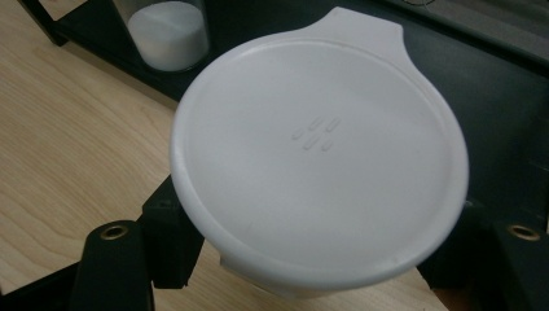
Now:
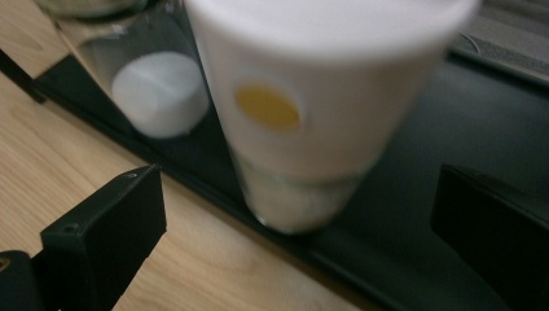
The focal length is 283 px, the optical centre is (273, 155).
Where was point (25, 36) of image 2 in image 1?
out of view
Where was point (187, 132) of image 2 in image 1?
[188, 68]
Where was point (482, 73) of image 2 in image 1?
[436, 31]
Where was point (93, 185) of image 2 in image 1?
[111, 110]
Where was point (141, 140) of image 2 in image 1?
[151, 73]
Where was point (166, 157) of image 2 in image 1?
[173, 87]
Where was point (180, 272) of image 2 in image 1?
hidden
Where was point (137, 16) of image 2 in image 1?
out of view
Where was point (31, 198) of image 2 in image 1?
[59, 119]
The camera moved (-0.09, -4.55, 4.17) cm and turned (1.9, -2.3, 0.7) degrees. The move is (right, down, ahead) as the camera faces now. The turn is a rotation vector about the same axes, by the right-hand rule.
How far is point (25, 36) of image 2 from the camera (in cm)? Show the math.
Match in image 1: out of view, so can't triangulate
Estimated depth ~ 24.7 cm
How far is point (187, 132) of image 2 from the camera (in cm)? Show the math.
Match in image 1: (188, 68)
Lens distortion: small
Corrected for the turn = (188, 68) rotated by (-1.9, 2.3, -0.7) degrees = (200, 80)
Shift in y = 80 - 132 = -52 px
Pixels from centre = 80 - 155 = -75 px
Depth = (focal length * move down - pixels from centre * move ahead) / shift = (283 * (-4.55) - (-75) * 4.17) / (-52) = (-1287.65 - (-312.75)) / (-52) = -974.9 / (-52) = 18.7 cm
